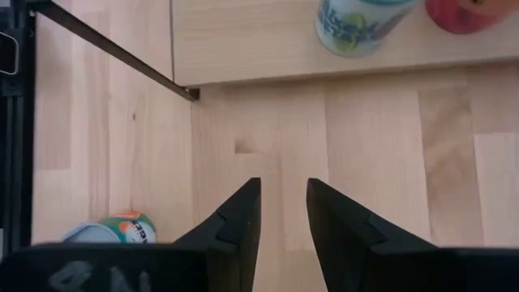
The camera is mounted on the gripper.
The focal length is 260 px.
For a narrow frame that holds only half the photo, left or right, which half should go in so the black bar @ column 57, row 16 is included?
left
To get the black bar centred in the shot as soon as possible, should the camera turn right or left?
left
